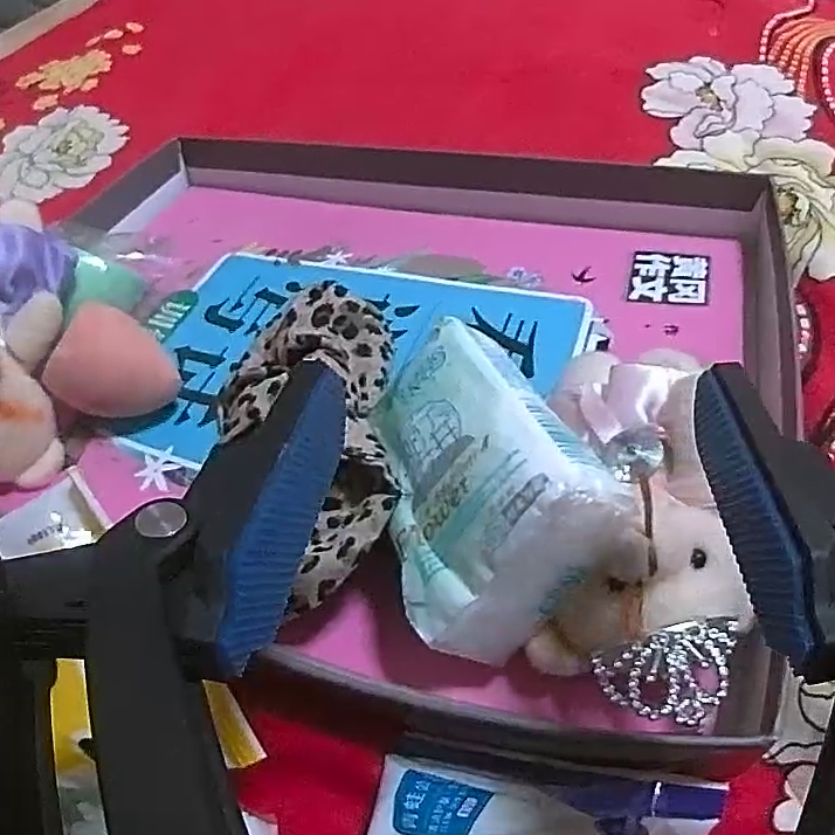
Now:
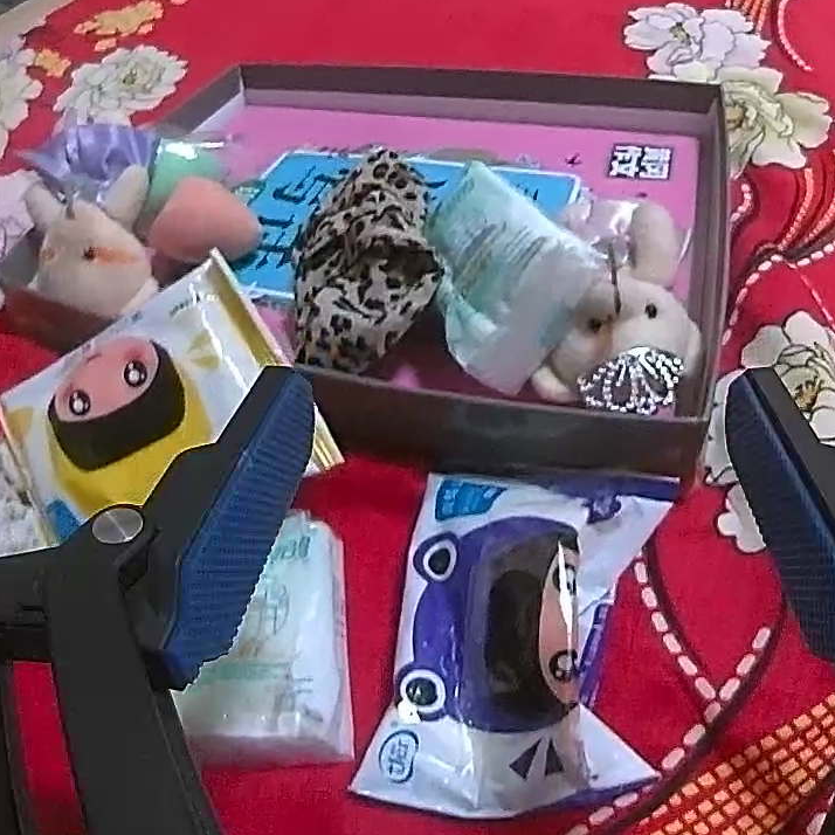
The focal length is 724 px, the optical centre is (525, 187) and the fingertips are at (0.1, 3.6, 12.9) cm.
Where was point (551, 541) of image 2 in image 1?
out of view
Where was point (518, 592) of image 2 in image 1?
out of view
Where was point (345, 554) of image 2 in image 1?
out of view
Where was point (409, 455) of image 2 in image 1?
[362, 726]
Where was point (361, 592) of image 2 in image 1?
out of view
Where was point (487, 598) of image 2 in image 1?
out of view
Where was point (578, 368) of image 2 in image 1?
[593, 640]
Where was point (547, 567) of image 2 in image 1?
out of view
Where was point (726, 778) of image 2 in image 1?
out of view
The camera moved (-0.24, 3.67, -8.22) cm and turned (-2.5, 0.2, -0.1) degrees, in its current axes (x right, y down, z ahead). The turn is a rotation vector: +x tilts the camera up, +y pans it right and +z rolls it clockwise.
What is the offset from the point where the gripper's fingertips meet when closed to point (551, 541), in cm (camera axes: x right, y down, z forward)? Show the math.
Match in image 1: out of view, so can't triangulate
Estimated depth ~ 17.5 cm
Right of the camera ~ 0.7 cm
Down from the camera ~ 9.4 cm
From the fingertips = (right, down, depth) - fingertips = (0.7, 9.4, 17.5) - (0.1, 3.6, 12.9) = (0.6, 5.8, 4.6) cm
Between the fingers? no
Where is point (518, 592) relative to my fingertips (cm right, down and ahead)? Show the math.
Match in image 1: out of view, so can't triangulate
Estimated depth ~ 16.7 cm
Right of the camera ~ -0.2 cm
Down from the camera ~ 10.5 cm
From the fingertips = (right, down, depth) - fingertips = (-0.2, 10.5, 16.7) - (0.1, 3.6, 12.9) = (-0.3, 6.9, 3.8) cm
Between the fingers? no
